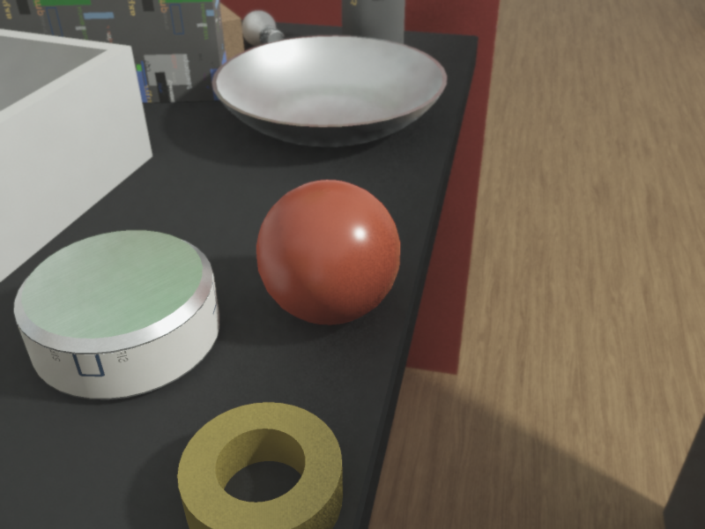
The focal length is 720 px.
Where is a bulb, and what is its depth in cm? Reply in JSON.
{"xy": [260, 29], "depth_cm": 62.0}
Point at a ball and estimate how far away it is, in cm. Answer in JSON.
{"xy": [328, 252], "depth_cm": 30.0}
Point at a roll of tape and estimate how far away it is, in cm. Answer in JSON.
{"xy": [259, 443], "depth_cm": 27.3}
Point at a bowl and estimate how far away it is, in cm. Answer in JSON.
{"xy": [330, 88], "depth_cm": 55.6}
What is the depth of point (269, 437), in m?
0.271
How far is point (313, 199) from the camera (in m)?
0.309
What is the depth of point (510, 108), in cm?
208.6
